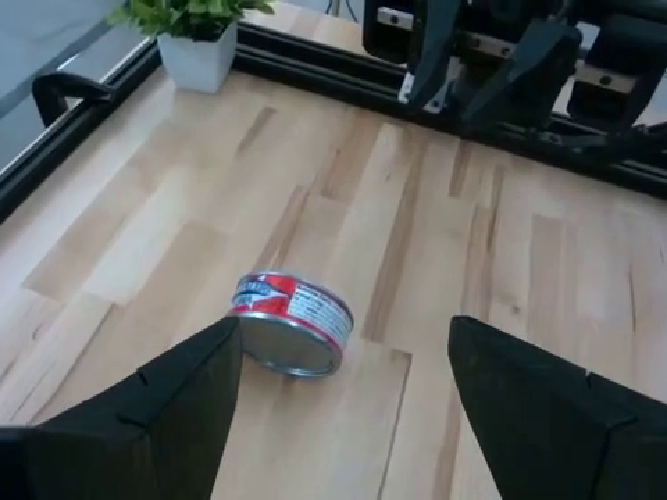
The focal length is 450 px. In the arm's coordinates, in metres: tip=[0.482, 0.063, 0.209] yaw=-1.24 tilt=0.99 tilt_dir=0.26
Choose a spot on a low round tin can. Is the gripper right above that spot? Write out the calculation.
Low round tin can: at (296, 318)
Spot straight below the gripper: (289, 488)
Offset right in the image ≈ -0.002 m
Offset up in the image ≈ 0.079 m
Image right, in the arm's axes = (cos(yaw), sin(yaw)) = (cos(-1.24), sin(-1.24)) = (0.325, -0.946)
Image up, in the arm's axes = (-sin(yaw), cos(yaw)) = (0.946, 0.325)
Move = offset right × image right + offset up × image up = -0.002 × (0.325, -0.946) + 0.079 × (0.946, 0.325) = (0.074, 0.028) m
Target = tip + move = (0.482, 0.063) + (0.074, 0.028) = (0.556, 0.091) m
Distance to move = √(0.074² + 0.028²) = 0.079 m
Lined up (within 0.02 m)? 0.079 ≥ 0.02, so no
